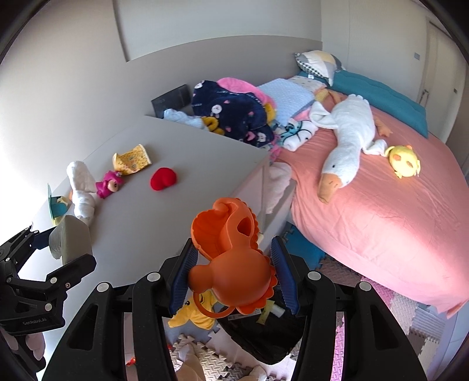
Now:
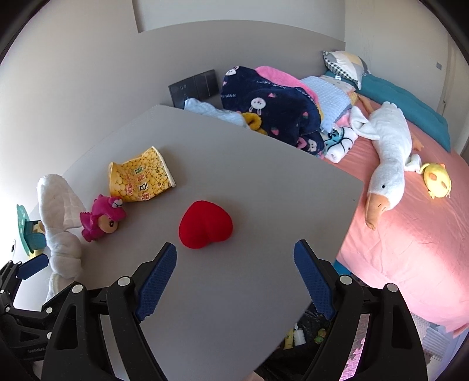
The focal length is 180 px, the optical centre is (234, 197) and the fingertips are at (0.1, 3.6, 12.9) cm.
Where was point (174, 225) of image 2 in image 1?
[148, 181]
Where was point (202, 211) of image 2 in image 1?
[162, 172]
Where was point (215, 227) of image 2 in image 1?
[167, 179]
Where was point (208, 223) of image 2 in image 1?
[164, 177]
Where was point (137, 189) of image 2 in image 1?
[130, 167]
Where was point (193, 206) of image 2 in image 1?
[158, 170]
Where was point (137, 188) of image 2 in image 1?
[130, 166]
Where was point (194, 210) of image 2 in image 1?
[158, 171]
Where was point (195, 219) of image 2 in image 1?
[158, 176]
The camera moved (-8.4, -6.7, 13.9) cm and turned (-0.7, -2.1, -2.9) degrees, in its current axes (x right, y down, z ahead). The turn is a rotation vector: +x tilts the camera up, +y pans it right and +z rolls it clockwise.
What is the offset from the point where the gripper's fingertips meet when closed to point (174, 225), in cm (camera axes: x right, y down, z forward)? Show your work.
In image 1: (148, 181)
Lens distortion: too large to triangulate
Depth ≈ 17.6 cm
Right of the camera ≈ -6.1 cm
Down from the camera ≈ 2.9 cm
From the fingertips = (right, down, depth) − fingertips = (-6.1, 2.9, 17.6) − (0.1, 3.6, 12.9) = (-6.2, -0.7, 4.7) cm
Between the fingers? no
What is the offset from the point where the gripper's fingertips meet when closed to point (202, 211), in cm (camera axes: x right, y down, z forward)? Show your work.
In image 1: (162, 172)
Lens distortion: too large to triangulate
Depth ≈ 15.7 cm
Right of the camera = (x − centre x) × depth ÷ focal length = (202 − 234) × 15.7 ÷ 180 = -2.8 cm
Down from the camera = (y − centre y) × depth ÷ focal length = (211 − 197) × 15.7 ÷ 180 = 1.2 cm
From the fingertips = (right, down, depth) − fingertips = (-2.8, 1.2, 15.7) − (0.1, 3.6, 12.9) = (-2.9, -2.4, 2.8) cm
Between the fingers? no
